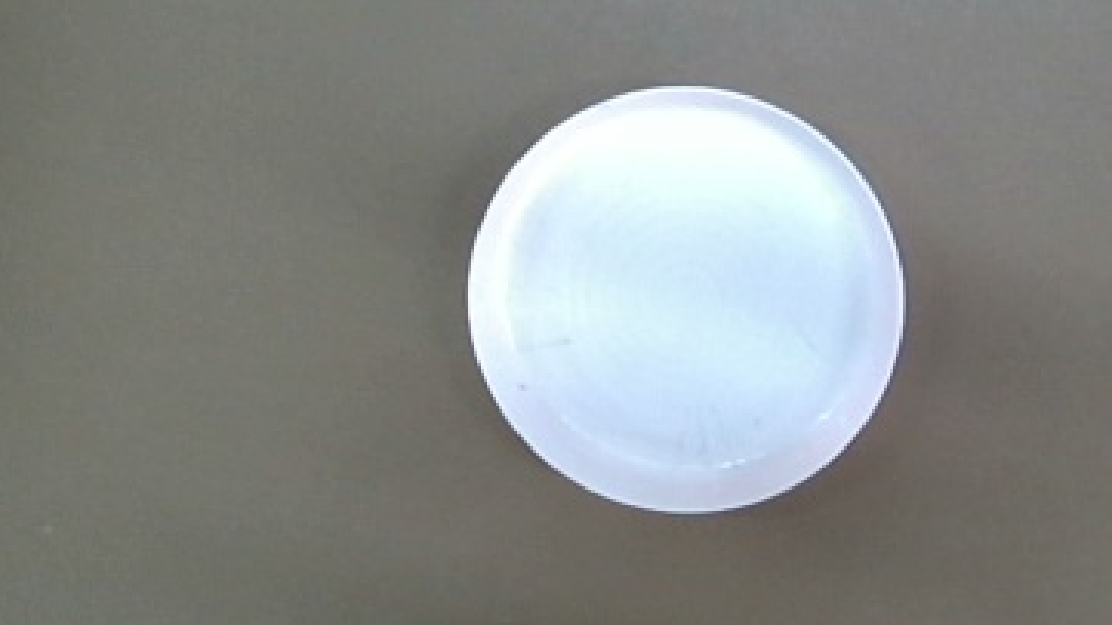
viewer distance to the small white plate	519 mm
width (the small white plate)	185 mm
